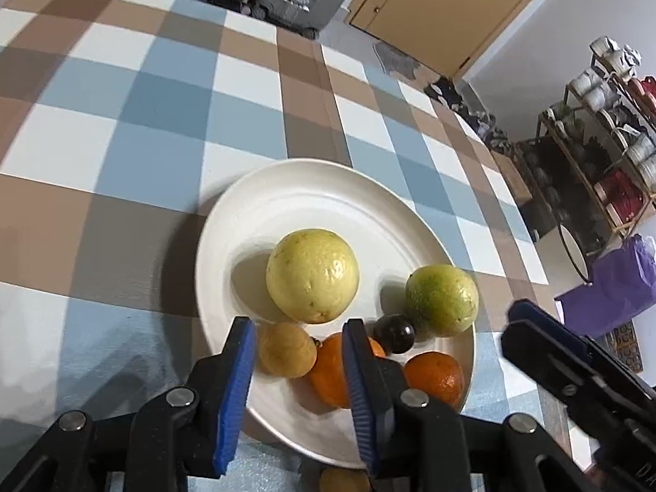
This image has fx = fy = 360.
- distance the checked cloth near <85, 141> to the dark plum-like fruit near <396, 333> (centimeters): 23.0
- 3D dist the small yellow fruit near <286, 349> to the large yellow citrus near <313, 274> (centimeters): 3.8
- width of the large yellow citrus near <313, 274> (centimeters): 4.8
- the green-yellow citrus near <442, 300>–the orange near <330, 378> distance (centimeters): 9.3
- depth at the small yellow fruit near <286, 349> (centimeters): 16.4
